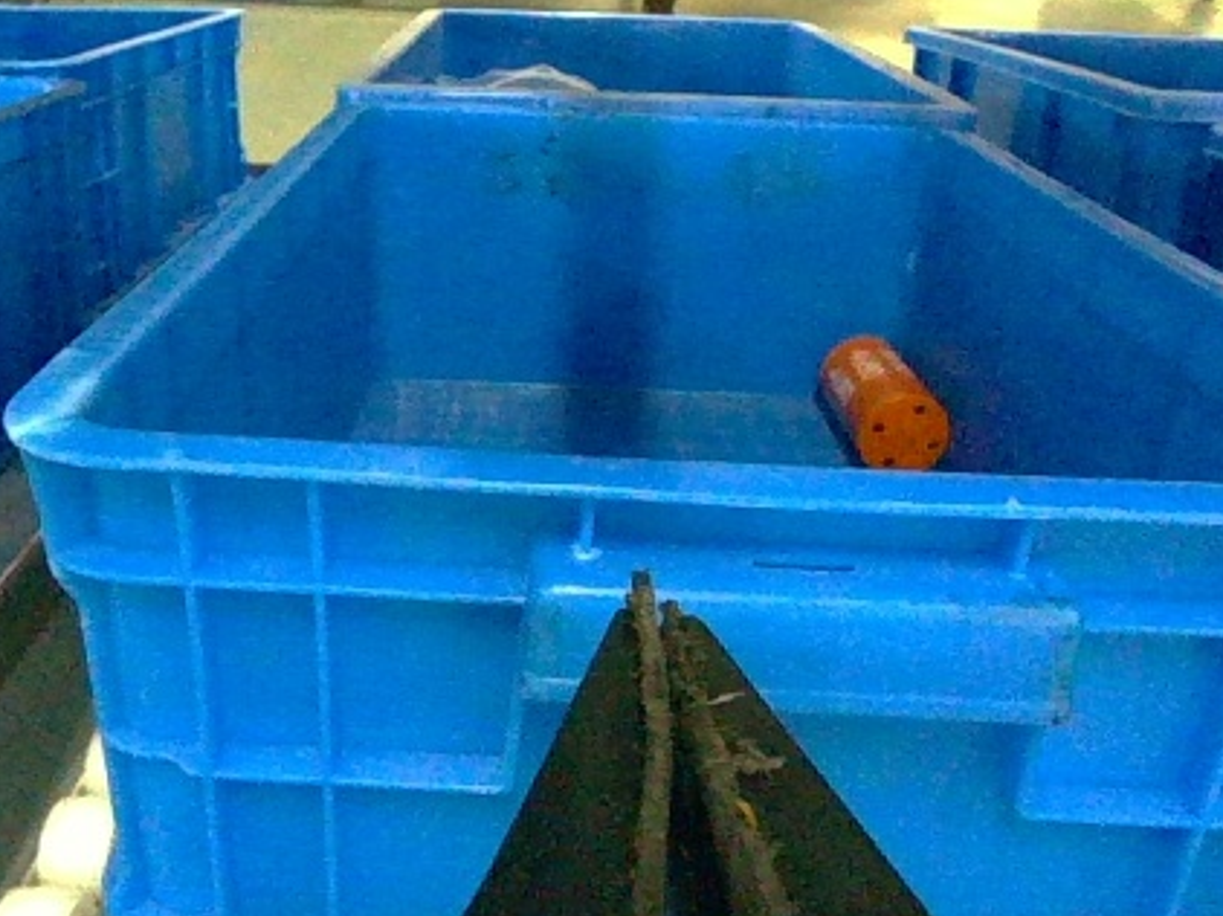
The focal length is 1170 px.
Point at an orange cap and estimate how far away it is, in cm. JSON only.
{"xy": [888, 404], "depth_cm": 56.3}
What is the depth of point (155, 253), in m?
0.848
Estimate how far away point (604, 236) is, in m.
0.622
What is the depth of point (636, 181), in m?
0.612
